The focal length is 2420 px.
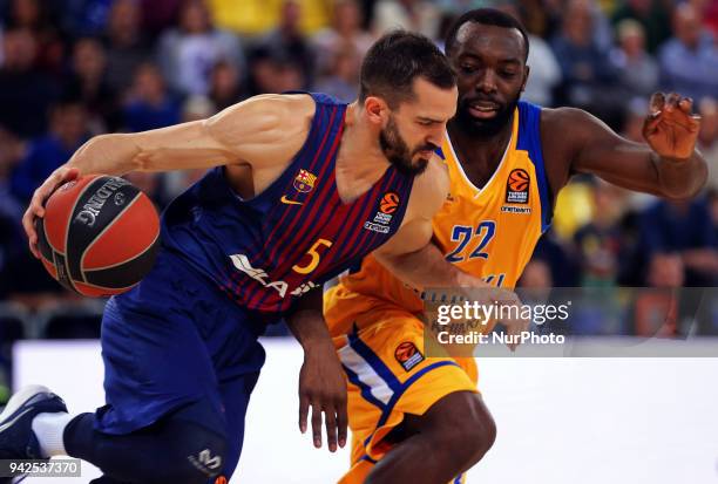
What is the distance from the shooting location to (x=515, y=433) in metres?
10.7

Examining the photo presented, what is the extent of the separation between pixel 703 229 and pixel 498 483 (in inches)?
344

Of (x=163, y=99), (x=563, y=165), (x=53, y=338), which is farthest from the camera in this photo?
(x=163, y=99)

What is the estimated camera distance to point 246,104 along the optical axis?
8437mm

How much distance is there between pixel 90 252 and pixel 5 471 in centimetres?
122

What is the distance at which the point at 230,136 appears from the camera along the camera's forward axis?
8305mm

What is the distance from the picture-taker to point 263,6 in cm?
2098

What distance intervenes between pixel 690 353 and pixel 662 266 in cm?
623

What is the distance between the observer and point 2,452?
873cm

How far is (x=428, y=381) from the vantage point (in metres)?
8.92

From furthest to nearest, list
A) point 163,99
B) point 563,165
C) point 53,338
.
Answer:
point 163,99 > point 53,338 > point 563,165

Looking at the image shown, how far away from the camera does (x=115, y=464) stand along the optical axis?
8008mm

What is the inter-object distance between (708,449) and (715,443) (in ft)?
0.15

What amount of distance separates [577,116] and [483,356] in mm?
1734

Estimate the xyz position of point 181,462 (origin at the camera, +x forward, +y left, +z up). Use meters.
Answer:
(7.84, 0.58, -0.72)

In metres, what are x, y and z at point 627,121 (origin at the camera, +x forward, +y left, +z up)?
(20.77, -2.30, 1.04)

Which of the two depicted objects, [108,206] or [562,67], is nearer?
[108,206]

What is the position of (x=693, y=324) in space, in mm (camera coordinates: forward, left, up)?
(11500, -1593, -391)

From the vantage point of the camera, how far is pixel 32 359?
11953 mm

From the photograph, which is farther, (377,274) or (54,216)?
(377,274)

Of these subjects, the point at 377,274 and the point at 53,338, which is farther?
the point at 53,338

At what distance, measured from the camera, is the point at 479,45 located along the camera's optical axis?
30.2 ft

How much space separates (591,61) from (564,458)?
1146 centimetres
